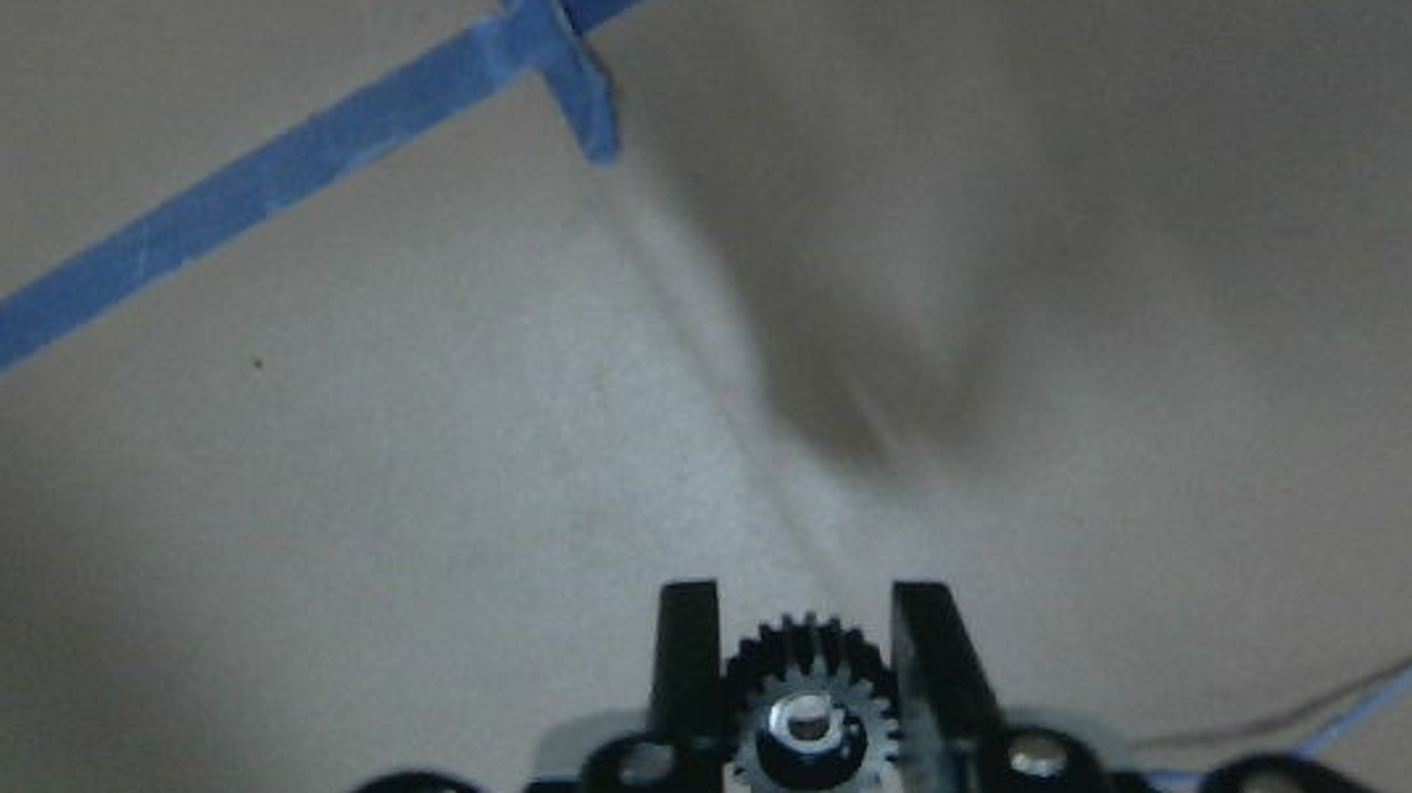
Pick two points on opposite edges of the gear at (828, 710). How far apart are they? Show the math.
Real span ≈ 1.6 cm
Edge pixels: (738, 717), (890, 706)
Span in pixels = sqrt((890 - 738)^2 + (717 - 706)^2) = 152 px
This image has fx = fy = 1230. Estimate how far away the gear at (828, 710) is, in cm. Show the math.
Depth = focal length * real span / span in pixels = 1230 * 1.6 / 152 = 12.9 cm
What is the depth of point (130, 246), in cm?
19.4
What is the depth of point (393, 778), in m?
0.109
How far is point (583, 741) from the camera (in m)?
0.206
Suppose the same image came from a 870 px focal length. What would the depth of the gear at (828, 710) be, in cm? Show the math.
Depth = focal length * real span / span in pixels = 870 * 1.6 / 152 = 9.2 cm
